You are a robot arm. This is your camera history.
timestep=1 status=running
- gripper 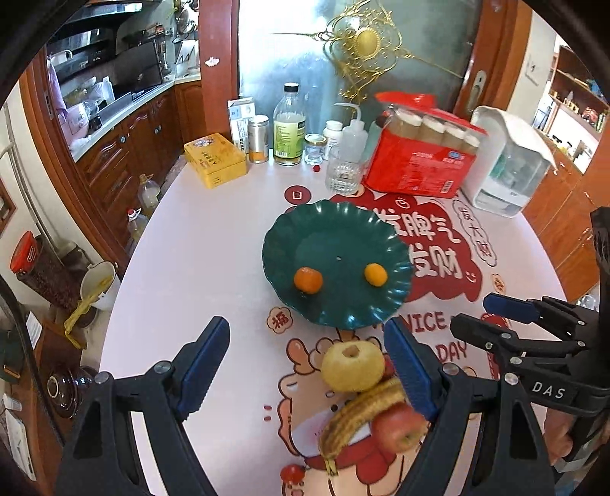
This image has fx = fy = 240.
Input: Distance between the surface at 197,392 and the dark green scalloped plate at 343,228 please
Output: ~376 millimetres
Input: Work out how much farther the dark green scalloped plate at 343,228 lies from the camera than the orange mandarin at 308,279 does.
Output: ~102 millimetres
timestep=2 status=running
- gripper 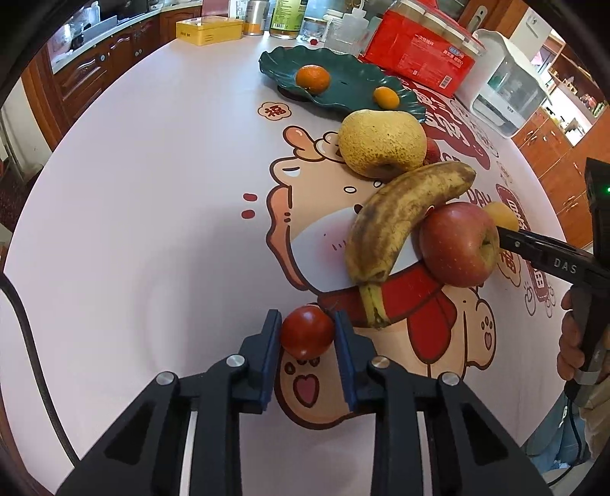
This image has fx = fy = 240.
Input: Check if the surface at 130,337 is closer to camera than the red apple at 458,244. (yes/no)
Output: yes
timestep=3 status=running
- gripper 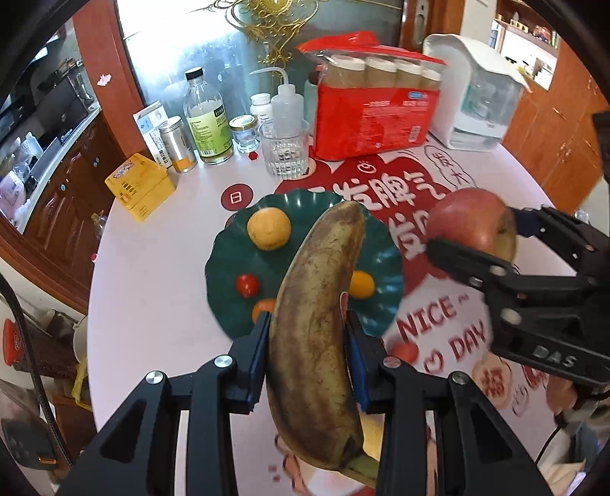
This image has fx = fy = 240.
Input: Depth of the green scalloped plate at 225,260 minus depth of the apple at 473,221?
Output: ~188 millimetres
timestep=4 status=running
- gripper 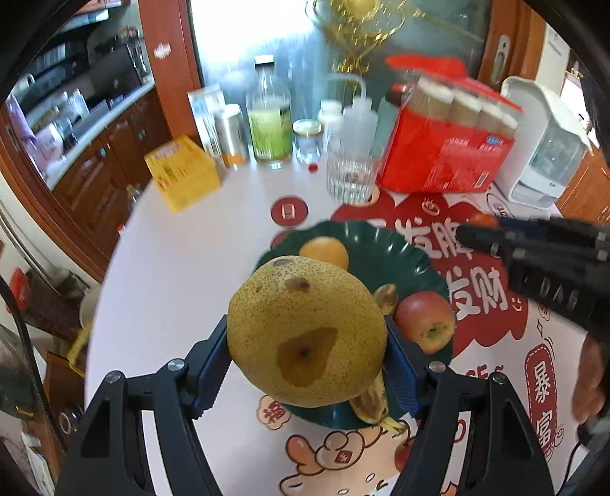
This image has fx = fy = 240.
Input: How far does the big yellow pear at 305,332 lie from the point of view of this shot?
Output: ~82 millimetres
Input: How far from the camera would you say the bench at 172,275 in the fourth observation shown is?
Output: ~287 millimetres
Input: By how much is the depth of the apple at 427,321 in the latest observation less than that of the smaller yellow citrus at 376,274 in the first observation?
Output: 145 millimetres
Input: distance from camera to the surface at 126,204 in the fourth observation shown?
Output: ~1099 millimetres
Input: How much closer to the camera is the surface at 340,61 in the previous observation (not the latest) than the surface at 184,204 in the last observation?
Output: 97 millimetres
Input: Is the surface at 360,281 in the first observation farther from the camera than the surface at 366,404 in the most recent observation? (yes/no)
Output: yes
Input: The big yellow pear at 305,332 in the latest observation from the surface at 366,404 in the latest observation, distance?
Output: ~145 millimetres
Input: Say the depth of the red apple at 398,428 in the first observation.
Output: ~190 millimetres
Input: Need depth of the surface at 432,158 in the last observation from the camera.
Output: ~295 millimetres
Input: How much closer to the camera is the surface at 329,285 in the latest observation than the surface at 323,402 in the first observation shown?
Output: 167 millimetres
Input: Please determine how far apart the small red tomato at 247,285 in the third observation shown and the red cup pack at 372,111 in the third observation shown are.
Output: ~335 millimetres
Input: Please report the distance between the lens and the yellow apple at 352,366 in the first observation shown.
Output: ~228 millimetres
